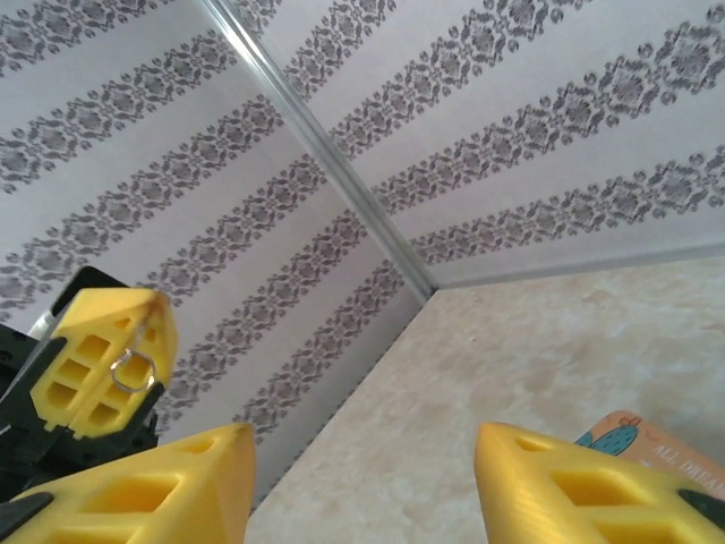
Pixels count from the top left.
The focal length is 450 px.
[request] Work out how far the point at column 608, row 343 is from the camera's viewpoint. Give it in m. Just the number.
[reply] 0.490
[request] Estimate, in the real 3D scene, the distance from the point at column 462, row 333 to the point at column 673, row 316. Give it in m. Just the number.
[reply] 0.300
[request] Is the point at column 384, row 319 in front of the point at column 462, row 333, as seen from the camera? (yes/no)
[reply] no
